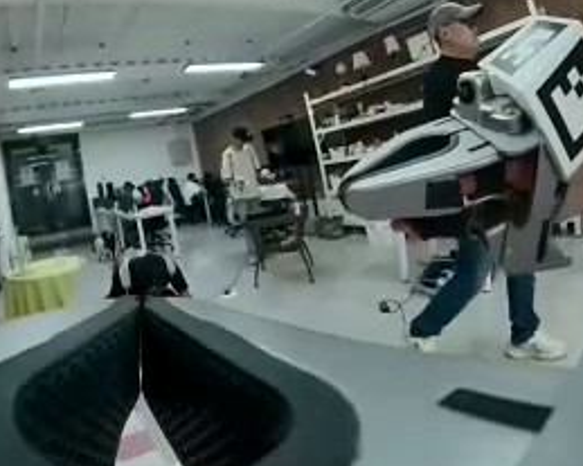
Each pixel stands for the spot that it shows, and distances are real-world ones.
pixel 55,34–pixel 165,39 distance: 1.4m
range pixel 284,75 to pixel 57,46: 3.4m
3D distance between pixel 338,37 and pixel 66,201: 4.7m
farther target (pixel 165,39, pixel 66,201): pixel 66,201
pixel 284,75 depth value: 5.0m
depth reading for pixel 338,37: 4.6m
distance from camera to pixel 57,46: 2.7m
